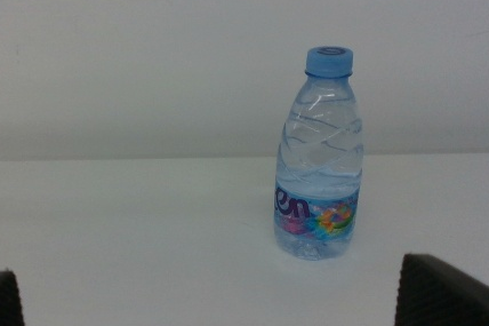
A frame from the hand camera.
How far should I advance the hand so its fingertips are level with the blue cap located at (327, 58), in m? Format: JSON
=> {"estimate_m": 0.263}
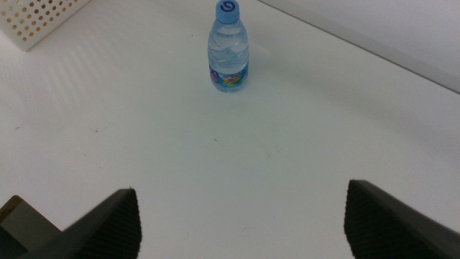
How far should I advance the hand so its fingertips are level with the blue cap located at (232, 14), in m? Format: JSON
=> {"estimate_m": 0.366}
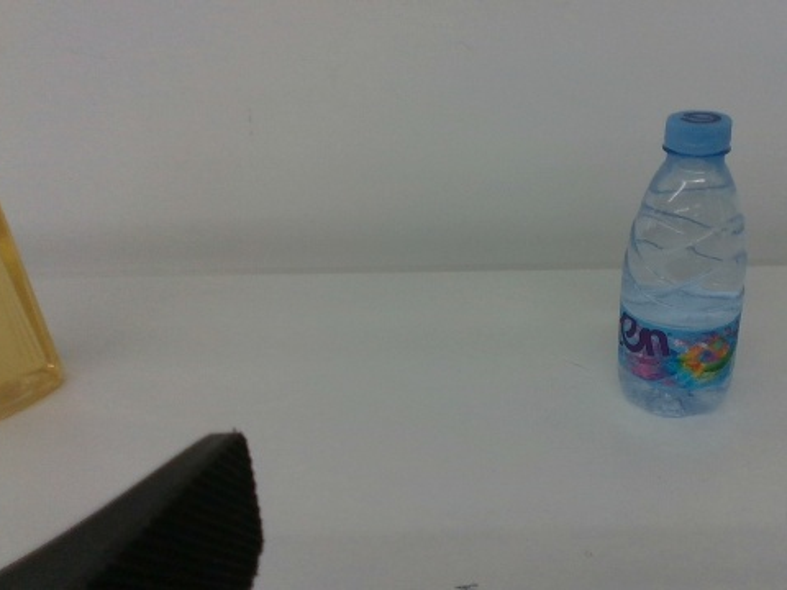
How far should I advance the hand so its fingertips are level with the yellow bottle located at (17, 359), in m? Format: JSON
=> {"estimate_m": 0.307}
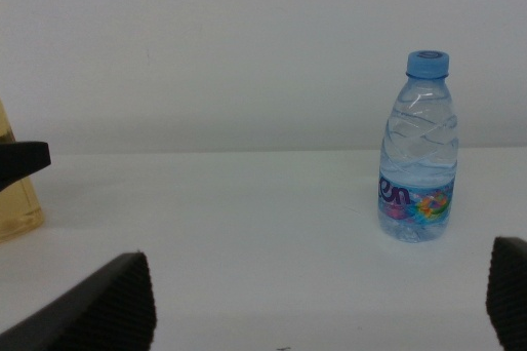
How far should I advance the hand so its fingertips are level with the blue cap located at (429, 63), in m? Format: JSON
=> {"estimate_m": 0.262}
